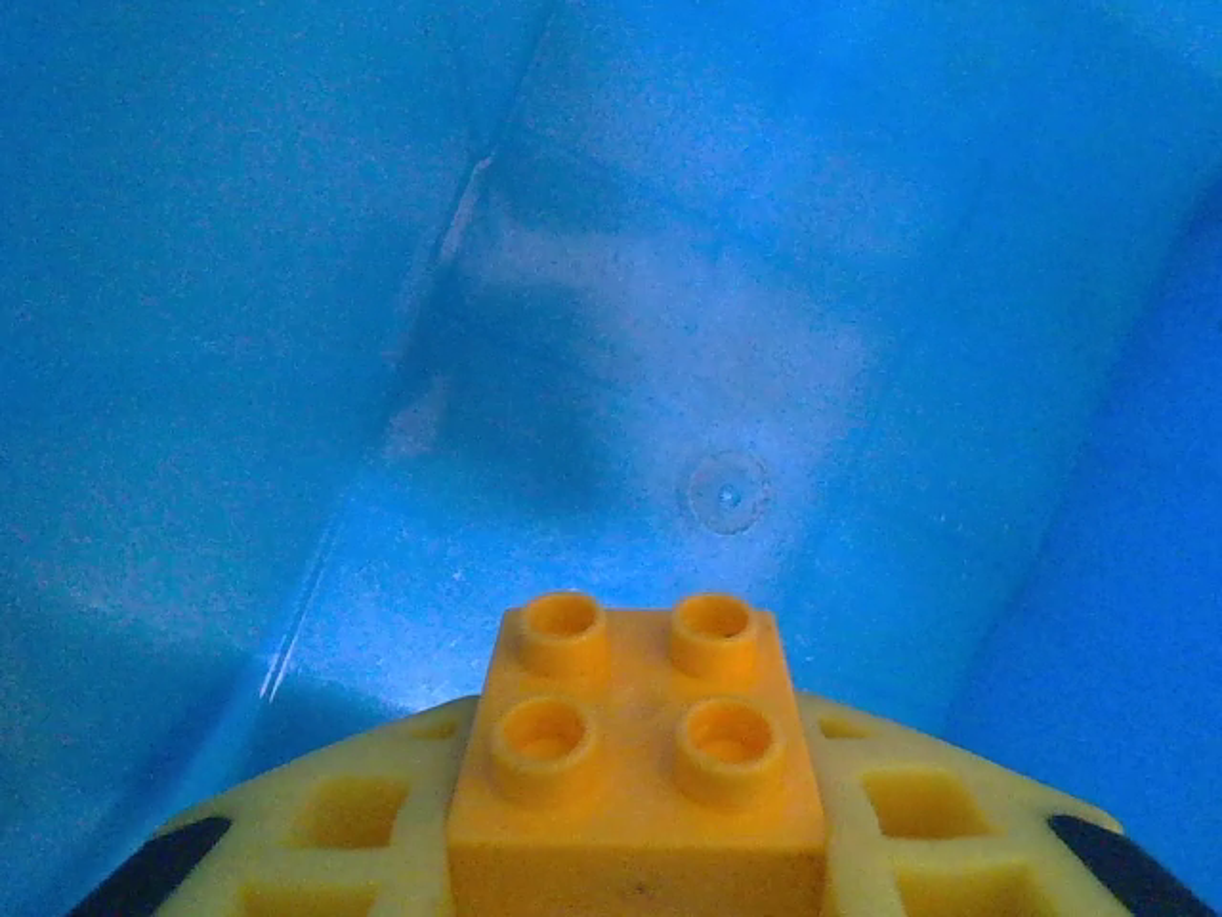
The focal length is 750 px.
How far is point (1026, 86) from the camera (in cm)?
13.7
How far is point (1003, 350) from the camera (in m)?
0.145
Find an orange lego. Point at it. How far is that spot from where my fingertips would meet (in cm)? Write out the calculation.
Where the fingertips would meet: at (630, 741), depth ≈ 9.3 cm
Orange lego: at (638, 774), depth ≈ 6.5 cm
Ahead = object depth − fingertip depth = 6.5 − 9.3 = -2.8 cm
Right of the fingertips ≈ 0.0 cm
Down from the fingertips ≈ -0.8 cm
Straight-line distance = √(ahead² + right² + down²) = √((-2.8)² + 0.0² + (-0.8)²) = 2.9 cm
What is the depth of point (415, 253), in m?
0.128
